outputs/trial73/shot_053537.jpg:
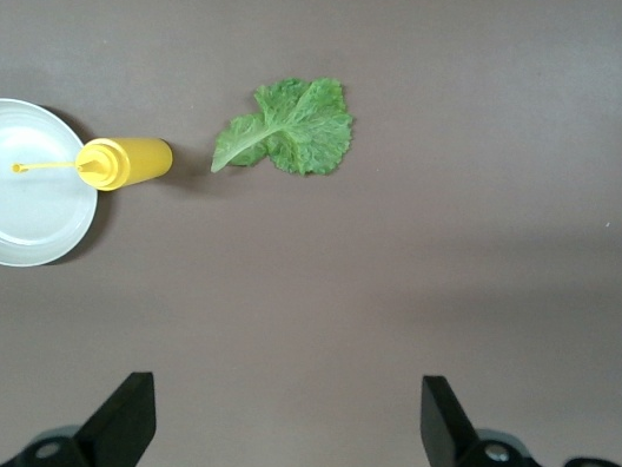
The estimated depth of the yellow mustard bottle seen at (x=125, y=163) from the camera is 42 cm.
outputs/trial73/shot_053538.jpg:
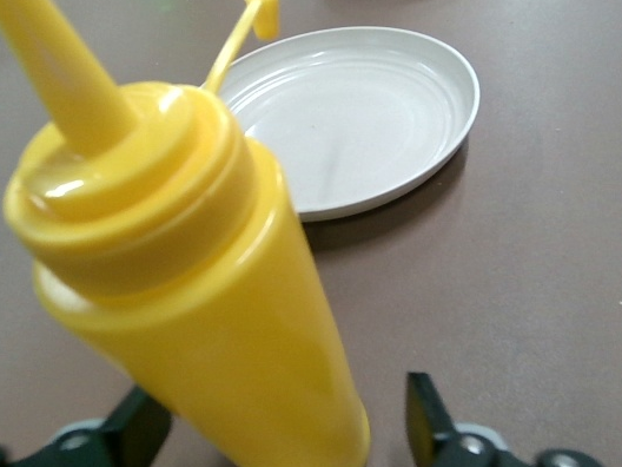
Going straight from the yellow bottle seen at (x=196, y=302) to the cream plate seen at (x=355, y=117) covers 25 cm.
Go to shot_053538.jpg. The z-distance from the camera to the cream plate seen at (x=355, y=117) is 31 cm.
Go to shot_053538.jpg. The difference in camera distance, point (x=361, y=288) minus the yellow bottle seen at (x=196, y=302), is 15 cm.
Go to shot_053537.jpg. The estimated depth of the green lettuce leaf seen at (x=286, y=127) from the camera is 52 cm.
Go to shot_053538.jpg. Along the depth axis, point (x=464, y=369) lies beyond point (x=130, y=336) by 11 cm.
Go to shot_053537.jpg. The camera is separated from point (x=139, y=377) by 14 cm.
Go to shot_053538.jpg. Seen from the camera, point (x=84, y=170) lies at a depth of 7 cm.
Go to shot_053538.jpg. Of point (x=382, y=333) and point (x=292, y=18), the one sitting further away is point (x=292, y=18).
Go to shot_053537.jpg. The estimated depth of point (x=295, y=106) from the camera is 52 cm.
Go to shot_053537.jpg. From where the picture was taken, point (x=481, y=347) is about 59 cm away.
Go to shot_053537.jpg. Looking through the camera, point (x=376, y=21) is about 52 cm away.
